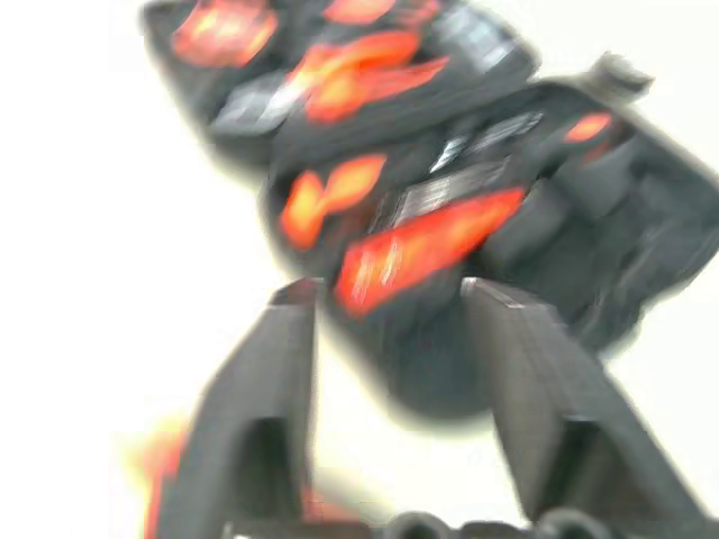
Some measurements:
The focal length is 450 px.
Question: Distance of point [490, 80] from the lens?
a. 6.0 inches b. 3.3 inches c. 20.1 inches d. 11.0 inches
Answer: d

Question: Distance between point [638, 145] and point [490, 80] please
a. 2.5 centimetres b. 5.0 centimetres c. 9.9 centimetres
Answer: c

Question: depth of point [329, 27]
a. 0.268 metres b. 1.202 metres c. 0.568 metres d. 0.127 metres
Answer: a

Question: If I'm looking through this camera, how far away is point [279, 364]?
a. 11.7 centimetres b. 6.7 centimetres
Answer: b

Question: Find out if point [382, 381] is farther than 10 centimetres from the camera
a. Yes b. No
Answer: a

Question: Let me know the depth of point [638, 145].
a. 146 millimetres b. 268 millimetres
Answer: b

